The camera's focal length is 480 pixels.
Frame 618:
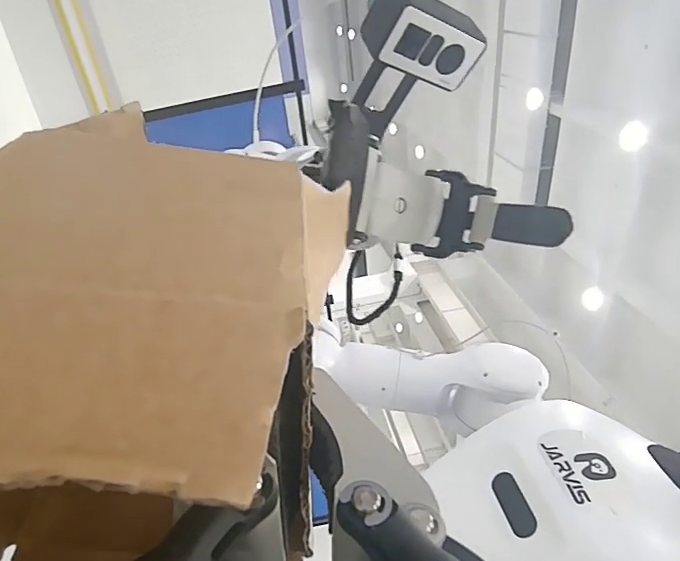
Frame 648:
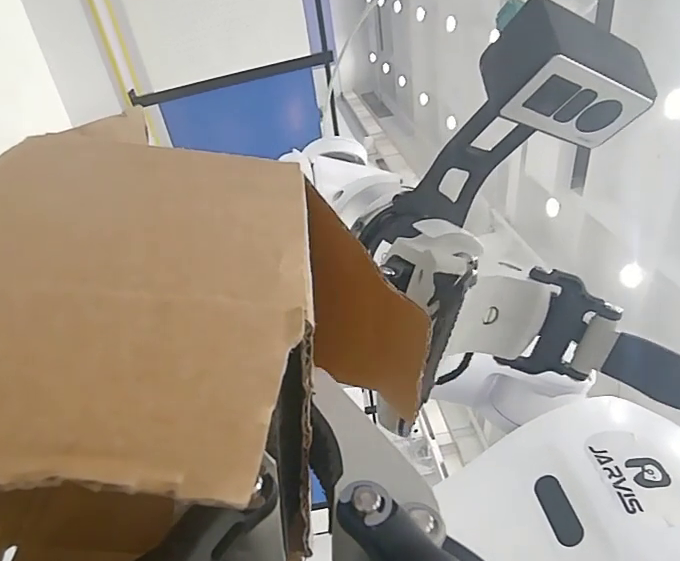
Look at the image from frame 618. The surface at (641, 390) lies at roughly 16ft from the camera.
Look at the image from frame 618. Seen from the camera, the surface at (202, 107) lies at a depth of 10ft.
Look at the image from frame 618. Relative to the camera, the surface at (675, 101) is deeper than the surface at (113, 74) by 5ft.
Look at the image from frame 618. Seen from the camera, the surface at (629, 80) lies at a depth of 15ft.
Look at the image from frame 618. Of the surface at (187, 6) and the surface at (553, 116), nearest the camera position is the surface at (187, 6).
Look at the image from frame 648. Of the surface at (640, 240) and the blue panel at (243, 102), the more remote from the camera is the surface at (640, 240).
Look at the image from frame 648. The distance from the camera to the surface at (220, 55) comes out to 9ft.
